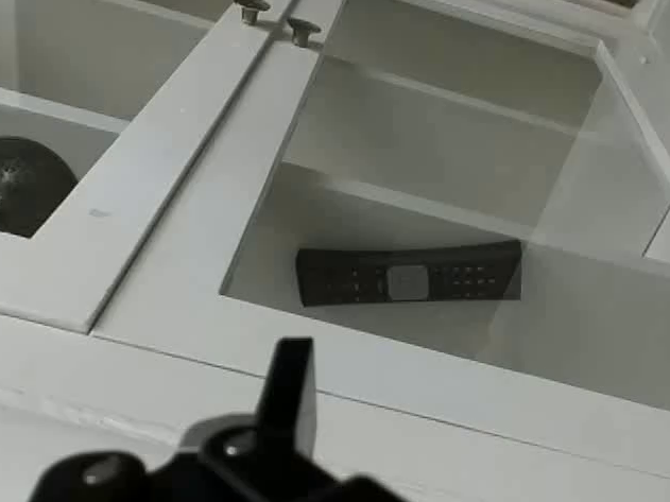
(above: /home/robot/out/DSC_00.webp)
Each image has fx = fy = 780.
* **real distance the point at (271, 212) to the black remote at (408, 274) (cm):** 11.0
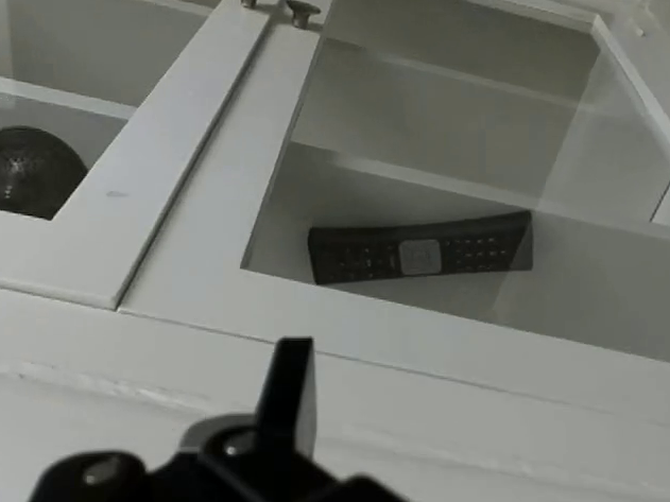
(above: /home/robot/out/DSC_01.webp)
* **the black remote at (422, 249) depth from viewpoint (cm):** 56.8
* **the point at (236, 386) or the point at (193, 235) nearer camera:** point at (236, 386)
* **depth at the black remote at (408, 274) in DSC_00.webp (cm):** 56.6
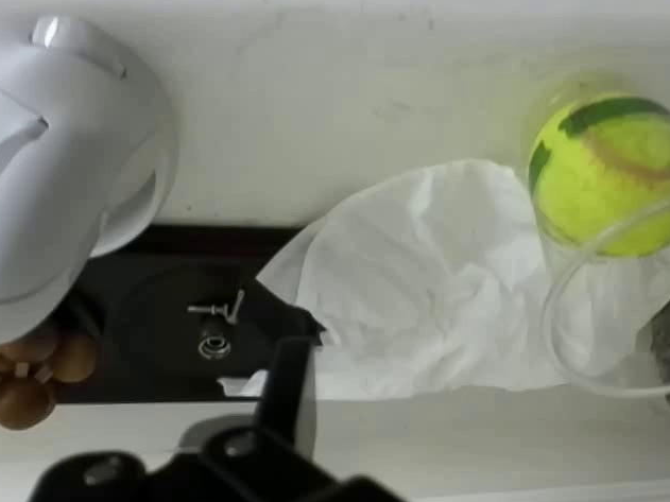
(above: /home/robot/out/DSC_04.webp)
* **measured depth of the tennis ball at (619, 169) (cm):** 26.7
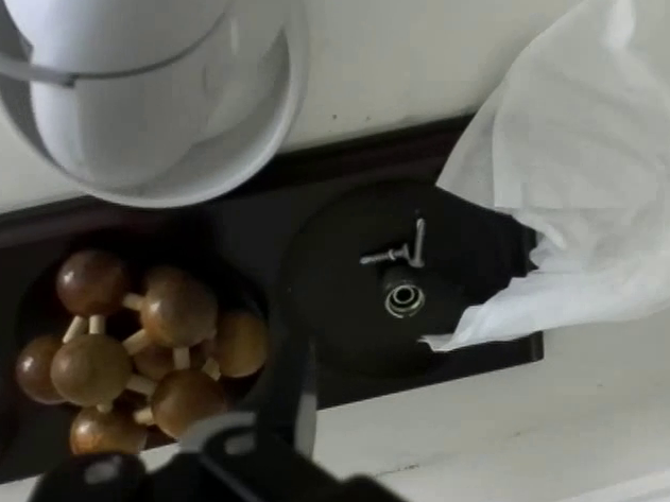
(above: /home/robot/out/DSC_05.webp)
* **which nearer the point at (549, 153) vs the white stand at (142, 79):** white stand at (142, 79)
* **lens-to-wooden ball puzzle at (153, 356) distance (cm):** 25.5
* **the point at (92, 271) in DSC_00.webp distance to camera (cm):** 37.6
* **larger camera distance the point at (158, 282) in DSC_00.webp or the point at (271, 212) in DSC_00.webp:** point at (271, 212) in DSC_00.webp
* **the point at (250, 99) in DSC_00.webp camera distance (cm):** 57.4
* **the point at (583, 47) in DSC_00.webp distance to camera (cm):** 93.3
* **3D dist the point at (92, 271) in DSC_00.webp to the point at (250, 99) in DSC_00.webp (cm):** 23.8
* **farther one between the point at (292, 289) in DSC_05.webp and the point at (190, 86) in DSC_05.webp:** point at (292, 289) in DSC_05.webp
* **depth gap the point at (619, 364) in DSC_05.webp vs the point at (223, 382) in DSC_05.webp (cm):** 5.7
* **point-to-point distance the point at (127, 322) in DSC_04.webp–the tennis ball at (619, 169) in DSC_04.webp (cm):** 22.7
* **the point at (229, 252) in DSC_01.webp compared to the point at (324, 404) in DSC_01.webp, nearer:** point at (324, 404) in DSC_01.webp
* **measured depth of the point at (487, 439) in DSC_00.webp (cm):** 33.5
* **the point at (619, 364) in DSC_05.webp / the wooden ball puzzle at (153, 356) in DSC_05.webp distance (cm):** 20.5
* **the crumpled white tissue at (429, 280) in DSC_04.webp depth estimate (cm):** 35.7
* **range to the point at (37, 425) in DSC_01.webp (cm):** 29.3
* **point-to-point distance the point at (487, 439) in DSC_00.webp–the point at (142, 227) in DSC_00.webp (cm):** 20.6
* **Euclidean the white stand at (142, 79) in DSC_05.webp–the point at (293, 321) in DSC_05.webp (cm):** 17.5
